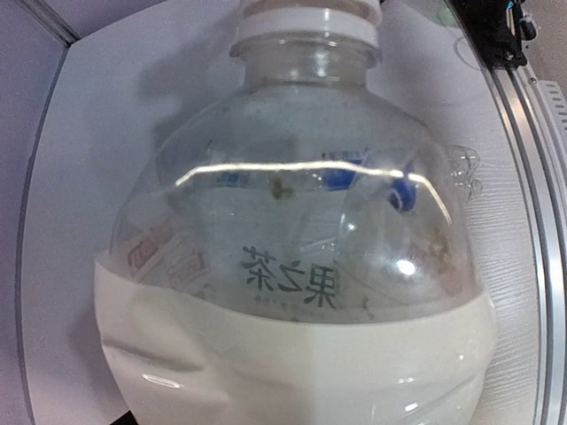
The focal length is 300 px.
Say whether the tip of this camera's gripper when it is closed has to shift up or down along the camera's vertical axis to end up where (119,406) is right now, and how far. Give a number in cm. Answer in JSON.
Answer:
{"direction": "down", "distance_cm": 19.3}

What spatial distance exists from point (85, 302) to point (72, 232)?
9.9 centimetres

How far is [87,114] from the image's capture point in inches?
15.52

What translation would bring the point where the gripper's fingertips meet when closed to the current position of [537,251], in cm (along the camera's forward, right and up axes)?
(14.4, 27.0, 0.6)

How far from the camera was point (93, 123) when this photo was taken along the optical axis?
38.5cm

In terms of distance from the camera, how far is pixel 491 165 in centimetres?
26.7

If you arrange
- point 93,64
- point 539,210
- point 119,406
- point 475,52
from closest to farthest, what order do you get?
point 539,210 < point 119,406 < point 475,52 < point 93,64

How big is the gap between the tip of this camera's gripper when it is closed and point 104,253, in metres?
0.317

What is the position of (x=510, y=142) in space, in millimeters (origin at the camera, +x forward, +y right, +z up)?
(267, 259, 73)

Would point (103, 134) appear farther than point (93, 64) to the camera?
No

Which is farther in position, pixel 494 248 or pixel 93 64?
pixel 93 64

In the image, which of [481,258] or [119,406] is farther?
[119,406]

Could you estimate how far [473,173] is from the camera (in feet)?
0.884

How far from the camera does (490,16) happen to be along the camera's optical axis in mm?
278

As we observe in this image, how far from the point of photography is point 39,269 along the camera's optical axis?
0.347m

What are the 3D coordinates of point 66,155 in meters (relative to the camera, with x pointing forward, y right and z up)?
(0.384, -0.337, 0.082)

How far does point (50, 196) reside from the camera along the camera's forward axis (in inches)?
14.67

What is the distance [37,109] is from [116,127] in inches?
10.73

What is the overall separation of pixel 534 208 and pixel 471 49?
21.7 cm

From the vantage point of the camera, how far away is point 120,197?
13.36 inches

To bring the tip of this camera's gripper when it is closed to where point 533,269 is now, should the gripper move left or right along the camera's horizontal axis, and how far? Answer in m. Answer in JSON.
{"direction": "right", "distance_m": 0.263}

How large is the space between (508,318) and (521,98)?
260 millimetres

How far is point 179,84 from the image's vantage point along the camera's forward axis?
0.365 m

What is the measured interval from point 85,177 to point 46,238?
0.118 m

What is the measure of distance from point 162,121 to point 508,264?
43.1 cm

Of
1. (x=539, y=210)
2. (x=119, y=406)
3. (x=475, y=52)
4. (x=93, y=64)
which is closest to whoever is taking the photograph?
(x=539, y=210)

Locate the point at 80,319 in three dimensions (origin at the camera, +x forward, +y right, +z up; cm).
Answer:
(31.4, -26.2, -14.5)
